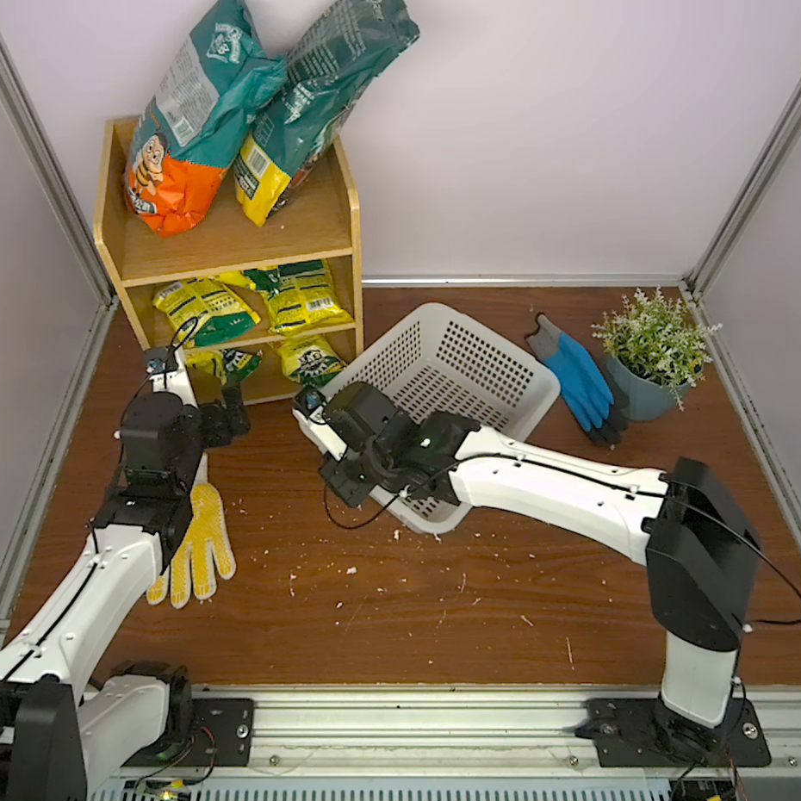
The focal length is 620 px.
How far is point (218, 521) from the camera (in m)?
0.924
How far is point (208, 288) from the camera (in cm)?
94.9
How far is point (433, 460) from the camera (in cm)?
59.0
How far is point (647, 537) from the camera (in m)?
0.471
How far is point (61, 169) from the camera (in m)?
1.075
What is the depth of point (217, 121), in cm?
73.3
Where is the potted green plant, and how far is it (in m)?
(656, 350), 0.914 m
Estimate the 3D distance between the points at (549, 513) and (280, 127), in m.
0.546
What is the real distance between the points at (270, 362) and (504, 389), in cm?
40.0
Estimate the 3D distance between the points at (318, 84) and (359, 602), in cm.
67.3
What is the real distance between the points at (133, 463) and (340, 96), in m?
0.483
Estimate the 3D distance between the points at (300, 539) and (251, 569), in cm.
7.9
